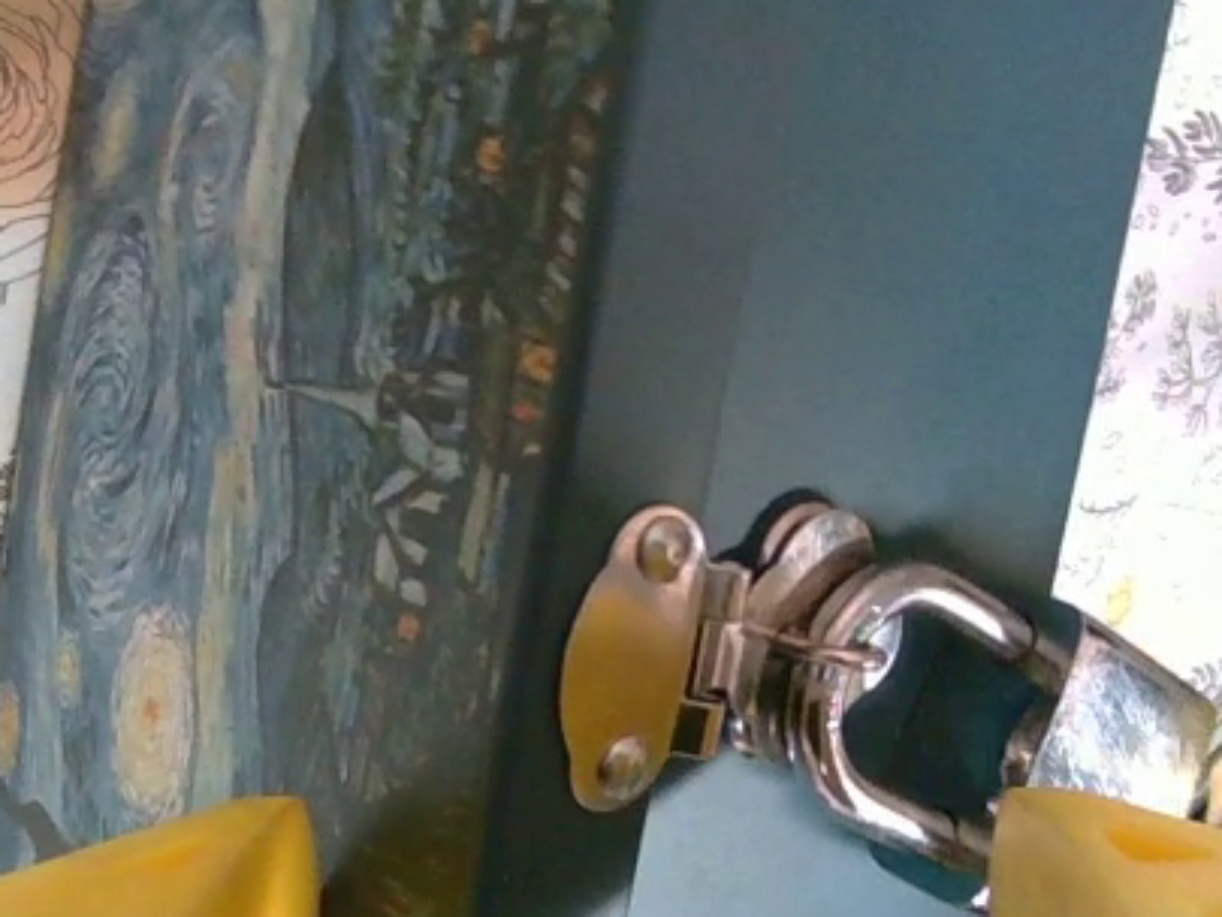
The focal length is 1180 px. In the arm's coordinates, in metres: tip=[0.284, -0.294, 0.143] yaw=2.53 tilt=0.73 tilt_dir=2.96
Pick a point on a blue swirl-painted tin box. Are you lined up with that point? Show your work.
Blue swirl-painted tin box: at (354, 354)
Spot straight below the gripper: (657, 845)
Error right in the image ≈ -0.011 m
Error up in the image ≈ 0.038 m
Image right, in the arm's axes = (cos(yaw), sin(yaw)) = (cos(2.53), sin(2.53)) = (-0.819, 0.574)
Image up, in the arm's axes = (-sin(yaw), cos(yaw)) = (-0.574, -0.819)
Move = error right × image right + error up × image up = -0.011 × (-0.819, 0.574) + 0.038 × (-0.574, -0.819) = (-0.013, -0.037) m
New position = tip + move = (0.284, -0.294) + (-0.013, -0.037) = (0.271, -0.331) m
Length of the move = √((-0.013)² + (-0.037)²) = 0.039 m
Lined up (within 0.02 m)? 0.039 ≥ 0.02, so no
